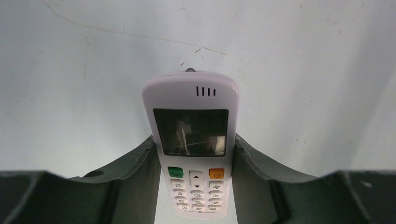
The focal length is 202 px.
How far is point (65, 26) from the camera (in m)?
0.155
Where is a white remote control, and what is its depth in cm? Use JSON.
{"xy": [191, 126], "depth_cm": 10.5}
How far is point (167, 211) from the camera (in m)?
0.074
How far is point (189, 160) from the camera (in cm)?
11.8
